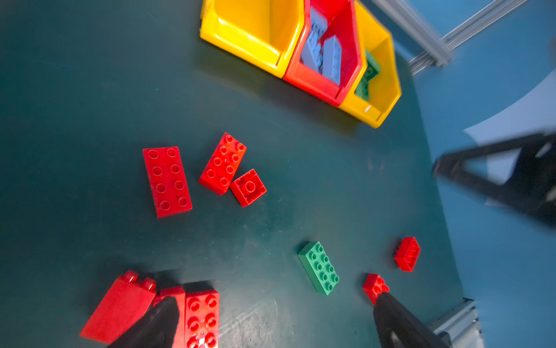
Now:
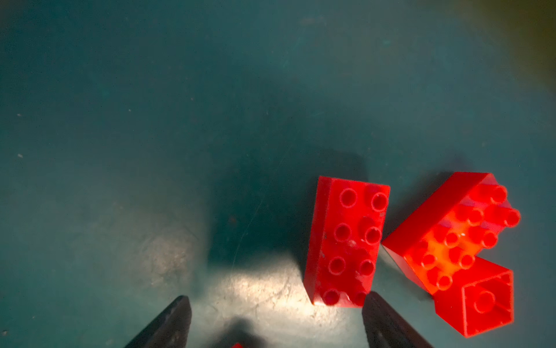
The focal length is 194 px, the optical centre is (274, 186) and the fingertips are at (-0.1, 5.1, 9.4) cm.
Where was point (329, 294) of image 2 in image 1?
[163, 204]
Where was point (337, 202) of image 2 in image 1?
[148, 158]
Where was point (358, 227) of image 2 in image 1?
[166, 167]
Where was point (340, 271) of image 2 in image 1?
[164, 190]
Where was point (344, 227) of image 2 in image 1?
[156, 168]
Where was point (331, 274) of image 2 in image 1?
[160, 193]
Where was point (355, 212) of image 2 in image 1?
[160, 160]
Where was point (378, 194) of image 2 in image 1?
[168, 149]
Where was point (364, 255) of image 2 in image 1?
[175, 179]
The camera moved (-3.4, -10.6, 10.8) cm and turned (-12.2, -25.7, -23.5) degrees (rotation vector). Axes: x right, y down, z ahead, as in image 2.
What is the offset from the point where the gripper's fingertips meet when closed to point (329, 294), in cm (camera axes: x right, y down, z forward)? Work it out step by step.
Match in image 1: (163, 204)
Lens distortion: small
With the camera's turn undone = (163, 204) rotated by (12.2, 25.7, 23.5) degrees = (267, 139)
Disparity in y = 139 − 294 = -155 px
Pixels from centre = 139 − 186 = -47 px
Depth = (focal length × move down − pixels from centre × move ahead) ÷ disparity = (194 × (-10.6) − (-47) × 10.8) ÷ (-155) = (-2056.4 − (-507.6)) ÷ (-155) = -1548.8 ÷ (-155) = 10.0 cm
Right of the camera ≈ 2.9 cm
Down from the camera ≈ 5.1 cm
From the fingertips = (right, down, depth) − fingertips = (2.9, 5.1, 10.0) − (-0.1, 5.1, 9.4) = (3.0, 0.0, 0.6) cm
Between the fingers? maybe
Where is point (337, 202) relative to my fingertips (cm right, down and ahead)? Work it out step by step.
Match in image 1: (148, 158)
Lens distortion: small
With the camera's turn undone = (148, 158) rotated by (12.2, 25.7, 23.5) degrees = (270, 93)
Disparity in y = 93 − 202 = -109 px
Pixels from centre = 93 − 186 = -93 px
Depth = (focal length × move down − pixels from centre × move ahead) ÷ disparity = (194 × (-10.6) − (-93) × 10.8) ÷ (-109) = (-2056.4 − (-1004.4)) ÷ (-109) = -1052 ÷ (-109) = 9.7 cm
Right of the camera = (x − centre x) × depth ÷ focal length = (337 − 274) × 9.7 ÷ 194 = 3.1 cm
Down from the camera = (y − centre y) × depth ÷ focal length = (202 − 186) × 9.7 ÷ 194 = 0.8 cm
From the fingertips = (right, down, depth) − fingertips = (3.1, 0.8, 9.7) − (-0.1, 5.1, 9.4) = (3.2, -4.3, 0.3) cm
Between the fingers? no
